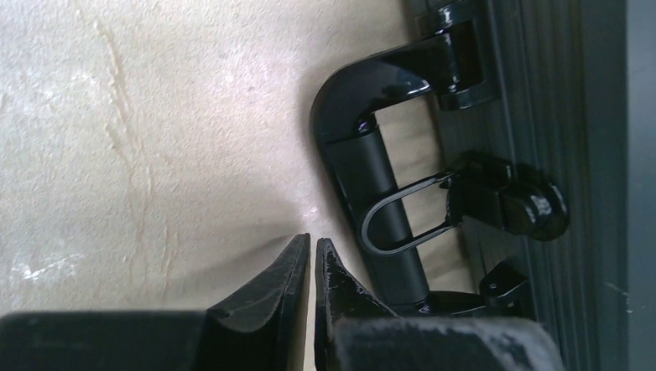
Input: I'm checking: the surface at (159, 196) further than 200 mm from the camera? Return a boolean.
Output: False
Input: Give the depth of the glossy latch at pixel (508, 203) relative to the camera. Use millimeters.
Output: About 133 mm.
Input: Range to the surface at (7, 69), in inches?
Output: About 4.3 in.
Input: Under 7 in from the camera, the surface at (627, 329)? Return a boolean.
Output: True
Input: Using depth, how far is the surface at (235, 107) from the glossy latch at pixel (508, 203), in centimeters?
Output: About 10.9 cm.
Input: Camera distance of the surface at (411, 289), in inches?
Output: About 6.7 in.
